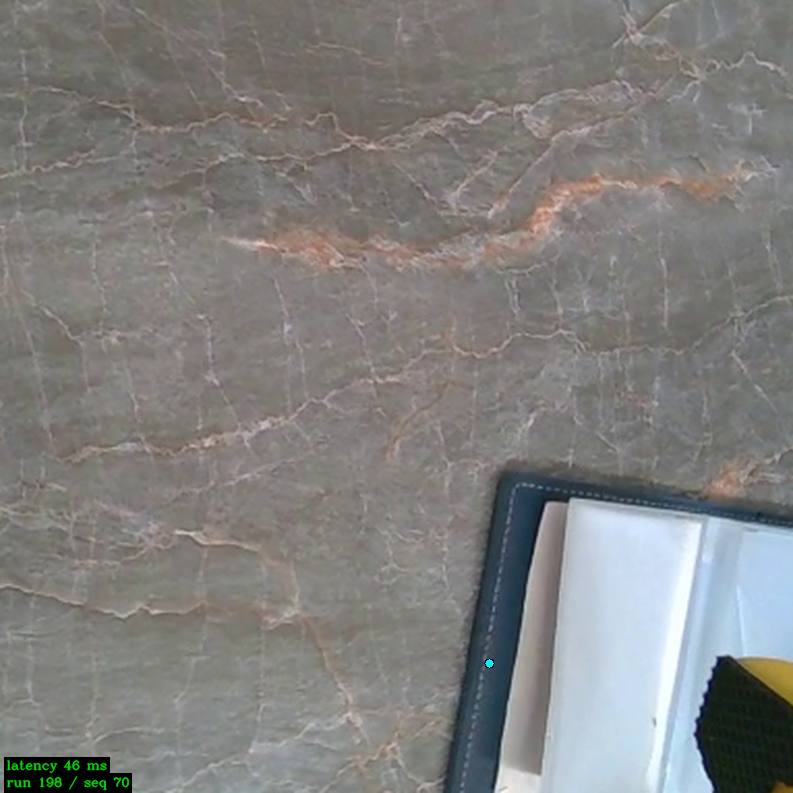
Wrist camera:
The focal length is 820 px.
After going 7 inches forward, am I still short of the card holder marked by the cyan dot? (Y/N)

N

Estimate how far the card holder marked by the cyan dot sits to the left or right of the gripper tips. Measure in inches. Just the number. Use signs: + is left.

-2.2

